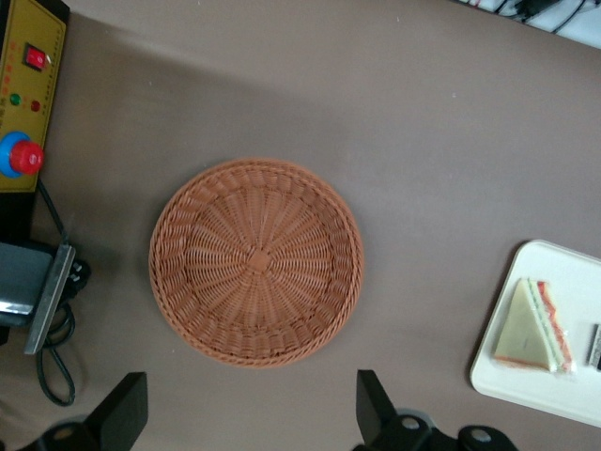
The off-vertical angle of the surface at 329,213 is 41 deg.
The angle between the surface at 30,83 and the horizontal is 88 deg.
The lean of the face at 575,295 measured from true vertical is 90 deg.
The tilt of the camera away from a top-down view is 6 deg.
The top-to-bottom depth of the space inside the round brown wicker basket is 3.8 centimeters.
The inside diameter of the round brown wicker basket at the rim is 28.0 centimeters.
